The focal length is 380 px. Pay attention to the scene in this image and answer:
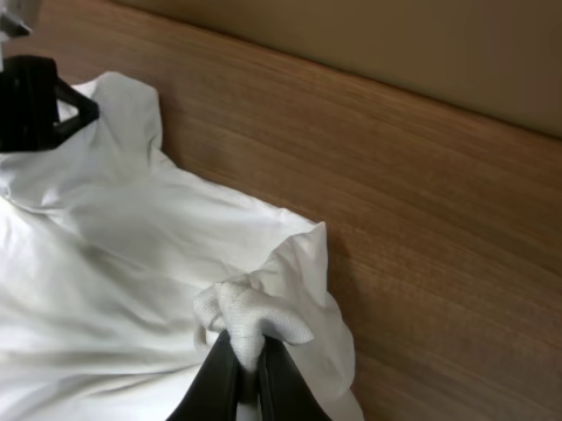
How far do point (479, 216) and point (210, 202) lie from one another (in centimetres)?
23.2

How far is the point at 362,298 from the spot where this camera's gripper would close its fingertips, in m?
0.238

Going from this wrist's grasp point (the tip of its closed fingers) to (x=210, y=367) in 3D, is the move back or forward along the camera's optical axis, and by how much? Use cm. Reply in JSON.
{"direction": "back", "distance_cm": 2.4}

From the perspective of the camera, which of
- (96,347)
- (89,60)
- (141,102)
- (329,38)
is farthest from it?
(89,60)

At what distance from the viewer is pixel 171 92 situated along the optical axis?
37.1 cm

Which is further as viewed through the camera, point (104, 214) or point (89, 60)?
point (89, 60)

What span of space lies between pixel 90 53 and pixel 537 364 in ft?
1.627

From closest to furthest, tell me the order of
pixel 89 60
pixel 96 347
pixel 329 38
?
pixel 96 347
pixel 329 38
pixel 89 60

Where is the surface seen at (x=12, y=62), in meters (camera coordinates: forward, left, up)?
(0.242, 0.182, 0.100)

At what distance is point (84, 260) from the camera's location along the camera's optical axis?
0.328m

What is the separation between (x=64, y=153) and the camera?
1.121ft

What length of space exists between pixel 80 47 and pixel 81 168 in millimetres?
145

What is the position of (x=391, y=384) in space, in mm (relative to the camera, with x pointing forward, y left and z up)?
(301, -86, -135)

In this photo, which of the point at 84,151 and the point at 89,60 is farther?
the point at 89,60

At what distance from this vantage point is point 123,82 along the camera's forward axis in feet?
1.179

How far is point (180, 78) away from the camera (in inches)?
14.73

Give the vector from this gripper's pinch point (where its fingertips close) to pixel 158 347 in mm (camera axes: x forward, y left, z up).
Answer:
(215, 95, -80)

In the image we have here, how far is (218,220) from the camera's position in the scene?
33.6 cm

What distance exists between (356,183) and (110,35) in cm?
30.1

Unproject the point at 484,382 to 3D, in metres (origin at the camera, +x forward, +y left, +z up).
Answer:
(0.299, -0.155, -0.132)

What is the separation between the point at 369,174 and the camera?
0.343m

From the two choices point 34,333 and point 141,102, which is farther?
point 141,102

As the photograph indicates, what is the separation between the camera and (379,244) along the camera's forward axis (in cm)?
32.8

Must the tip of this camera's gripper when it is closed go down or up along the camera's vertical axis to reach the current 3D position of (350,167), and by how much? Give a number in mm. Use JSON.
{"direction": "up", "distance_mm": 73}

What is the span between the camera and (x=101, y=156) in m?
0.349

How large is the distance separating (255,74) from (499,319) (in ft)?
0.992

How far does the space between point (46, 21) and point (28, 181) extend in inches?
7.70
